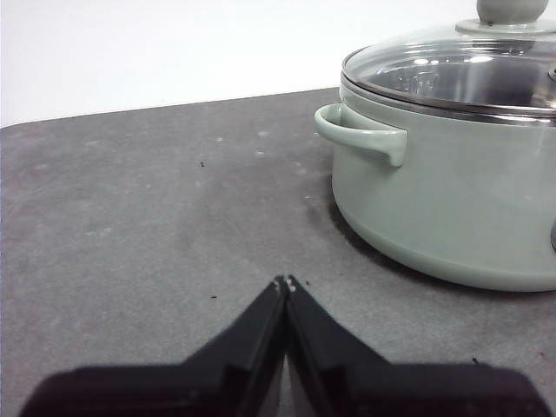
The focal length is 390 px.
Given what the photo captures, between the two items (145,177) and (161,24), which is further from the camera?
(161,24)

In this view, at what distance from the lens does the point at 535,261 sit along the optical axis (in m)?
0.245

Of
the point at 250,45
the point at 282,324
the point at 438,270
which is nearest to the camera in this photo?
the point at 282,324

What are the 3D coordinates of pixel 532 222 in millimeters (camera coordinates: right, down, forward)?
(145, 8, 232)

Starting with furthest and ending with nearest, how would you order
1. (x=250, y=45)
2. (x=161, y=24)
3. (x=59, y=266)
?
(x=250, y=45)
(x=161, y=24)
(x=59, y=266)

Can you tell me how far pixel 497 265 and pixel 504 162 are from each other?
0.071m

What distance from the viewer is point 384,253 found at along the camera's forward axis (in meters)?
0.308

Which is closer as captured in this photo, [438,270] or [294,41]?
[438,270]

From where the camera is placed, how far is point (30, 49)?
638 mm

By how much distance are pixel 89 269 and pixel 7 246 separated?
0.338 feet

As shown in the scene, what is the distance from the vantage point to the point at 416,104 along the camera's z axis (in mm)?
237

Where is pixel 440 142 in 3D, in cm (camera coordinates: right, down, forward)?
(9.1, -3.9, 23.3)

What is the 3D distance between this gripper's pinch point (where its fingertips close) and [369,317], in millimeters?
162

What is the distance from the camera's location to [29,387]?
24.2 centimetres

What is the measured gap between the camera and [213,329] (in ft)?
0.898

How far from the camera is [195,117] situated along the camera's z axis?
666 millimetres

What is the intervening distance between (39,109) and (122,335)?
1.905ft

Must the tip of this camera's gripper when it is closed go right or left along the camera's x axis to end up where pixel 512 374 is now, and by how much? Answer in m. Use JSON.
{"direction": "right", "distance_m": 0.032}

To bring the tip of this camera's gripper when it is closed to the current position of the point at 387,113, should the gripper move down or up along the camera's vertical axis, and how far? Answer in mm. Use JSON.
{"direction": "up", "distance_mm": 88}

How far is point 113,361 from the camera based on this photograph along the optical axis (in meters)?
0.256

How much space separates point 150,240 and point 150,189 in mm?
102

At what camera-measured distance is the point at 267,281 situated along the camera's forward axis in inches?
12.29

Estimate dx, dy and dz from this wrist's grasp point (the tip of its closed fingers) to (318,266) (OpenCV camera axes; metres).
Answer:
(0.028, 0.021, 0.193)

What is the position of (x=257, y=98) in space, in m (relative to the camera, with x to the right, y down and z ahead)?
(-0.050, -0.206, 0.737)

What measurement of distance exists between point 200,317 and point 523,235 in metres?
0.218

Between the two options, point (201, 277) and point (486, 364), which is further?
point (201, 277)

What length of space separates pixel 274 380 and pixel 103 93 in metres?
0.718
